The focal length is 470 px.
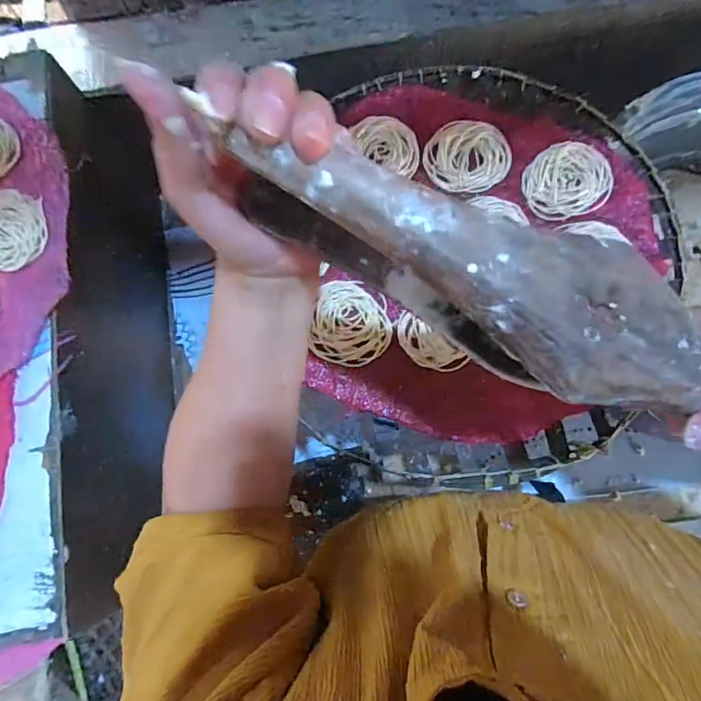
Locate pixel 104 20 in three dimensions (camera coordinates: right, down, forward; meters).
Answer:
(-0.327, -0.436, 0.652)

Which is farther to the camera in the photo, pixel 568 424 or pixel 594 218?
pixel 594 218

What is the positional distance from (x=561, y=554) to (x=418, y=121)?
390mm

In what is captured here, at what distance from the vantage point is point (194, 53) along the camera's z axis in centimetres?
61.7

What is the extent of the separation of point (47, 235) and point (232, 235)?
274 mm

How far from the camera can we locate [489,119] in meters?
0.45

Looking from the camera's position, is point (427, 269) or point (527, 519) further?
point (527, 519)

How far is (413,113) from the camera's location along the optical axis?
0.46 m

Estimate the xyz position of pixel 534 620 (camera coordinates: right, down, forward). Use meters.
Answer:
(0.095, 0.140, 0.233)

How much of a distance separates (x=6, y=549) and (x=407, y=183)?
0.39 metres

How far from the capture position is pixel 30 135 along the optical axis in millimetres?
436

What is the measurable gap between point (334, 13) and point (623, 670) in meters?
0.74

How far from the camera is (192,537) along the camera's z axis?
0.27 meters

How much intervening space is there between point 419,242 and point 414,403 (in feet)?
0.76

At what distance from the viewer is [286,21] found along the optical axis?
0.64 metres

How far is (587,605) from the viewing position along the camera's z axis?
23.8 cm

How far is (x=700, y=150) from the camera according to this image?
0.58m

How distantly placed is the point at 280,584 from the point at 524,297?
0.614ft

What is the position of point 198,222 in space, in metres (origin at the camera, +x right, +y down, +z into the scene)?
(-0.073, -0.061, 0.229)

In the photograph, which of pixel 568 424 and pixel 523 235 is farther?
pixel 568 424

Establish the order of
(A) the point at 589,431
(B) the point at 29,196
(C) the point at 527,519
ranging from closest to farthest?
1. (C) the point at 527,519
2. (A) the point at 589,431
3. (B) the point at 29,196

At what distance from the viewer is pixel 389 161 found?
447 mm

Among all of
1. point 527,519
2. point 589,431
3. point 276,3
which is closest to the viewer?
point 527,519
